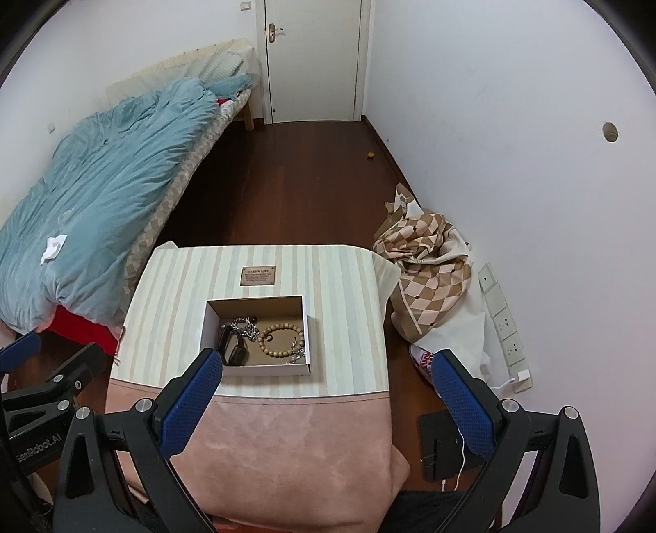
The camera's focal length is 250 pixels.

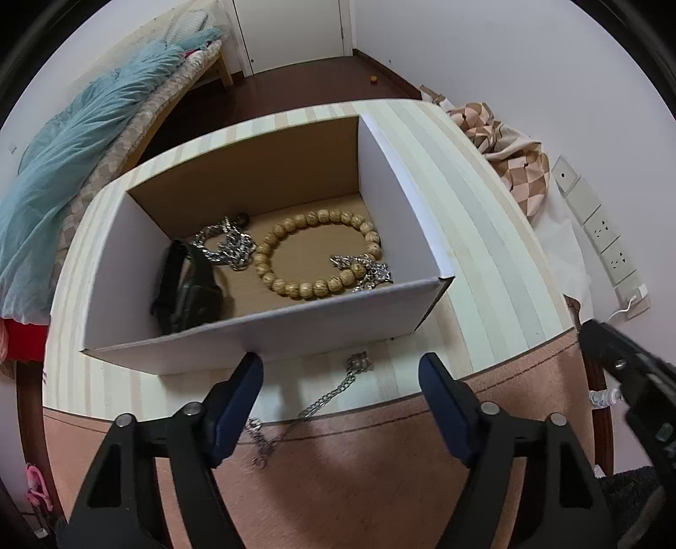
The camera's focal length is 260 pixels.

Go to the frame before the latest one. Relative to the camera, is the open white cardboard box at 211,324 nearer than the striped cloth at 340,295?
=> yes
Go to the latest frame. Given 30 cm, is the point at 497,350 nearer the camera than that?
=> yes
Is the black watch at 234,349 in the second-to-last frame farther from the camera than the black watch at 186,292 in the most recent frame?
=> yes
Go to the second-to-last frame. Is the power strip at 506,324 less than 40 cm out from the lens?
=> no
